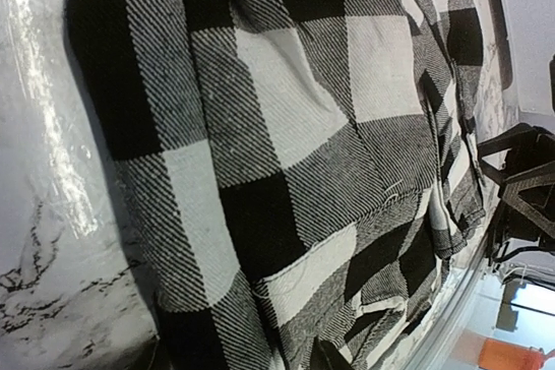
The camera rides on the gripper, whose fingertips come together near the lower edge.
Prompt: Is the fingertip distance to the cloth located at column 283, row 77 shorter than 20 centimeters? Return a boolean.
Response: True

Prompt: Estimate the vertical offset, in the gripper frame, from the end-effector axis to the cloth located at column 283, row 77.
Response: Up 7.6 centimeters

